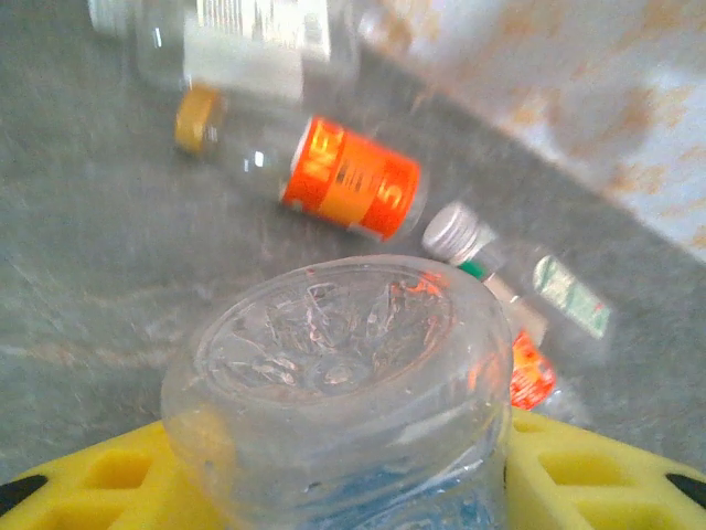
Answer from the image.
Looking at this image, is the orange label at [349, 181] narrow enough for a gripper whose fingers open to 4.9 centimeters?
no
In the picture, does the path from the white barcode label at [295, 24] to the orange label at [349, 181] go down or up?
down
